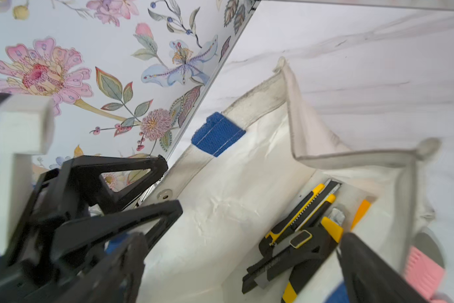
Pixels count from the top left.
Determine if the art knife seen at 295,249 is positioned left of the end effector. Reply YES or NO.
NO
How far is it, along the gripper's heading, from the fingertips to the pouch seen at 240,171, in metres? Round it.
~0.14m
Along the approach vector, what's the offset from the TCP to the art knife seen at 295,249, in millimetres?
~122mm
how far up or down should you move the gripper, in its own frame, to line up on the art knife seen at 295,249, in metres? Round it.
0.18m down
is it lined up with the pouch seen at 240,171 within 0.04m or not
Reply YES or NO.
NO
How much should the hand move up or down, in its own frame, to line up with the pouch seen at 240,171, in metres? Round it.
0.07m down
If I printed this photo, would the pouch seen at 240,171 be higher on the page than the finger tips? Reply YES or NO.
YES
